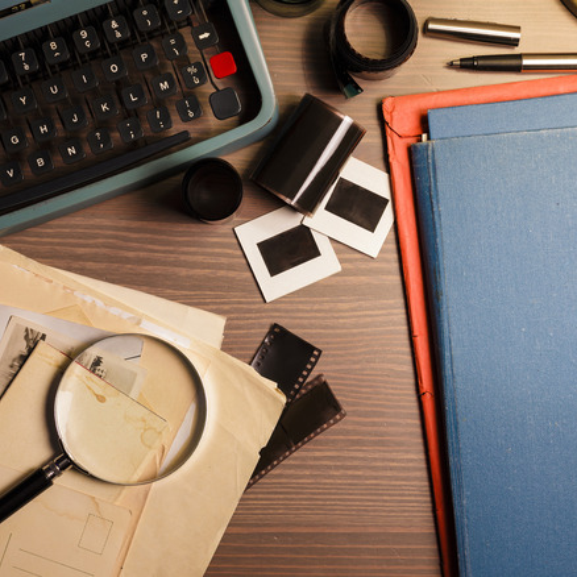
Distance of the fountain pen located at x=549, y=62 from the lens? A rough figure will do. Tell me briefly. The camera is separated from the fountain pen located at x=549, y=62 by 47 centimeters.
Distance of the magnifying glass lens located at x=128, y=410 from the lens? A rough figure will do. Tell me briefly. The camera is separated from the magnifying glass lens located at x=128, y=410 by 46 centimeters.
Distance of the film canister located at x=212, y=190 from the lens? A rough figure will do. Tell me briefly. The camera is separated from the film canister located at x=212, y=190 by 48 centimeters.
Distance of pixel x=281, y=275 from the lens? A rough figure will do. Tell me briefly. The camera is separated from pixel x=281, y=275 by 48 centimeters.
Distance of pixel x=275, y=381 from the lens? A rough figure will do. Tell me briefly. The camera is separated from pixel x=275, y=381 by 48 centimeters.
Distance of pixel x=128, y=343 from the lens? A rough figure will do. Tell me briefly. The camera is separated from pixel x=128, y=343 by 46 centimeters.
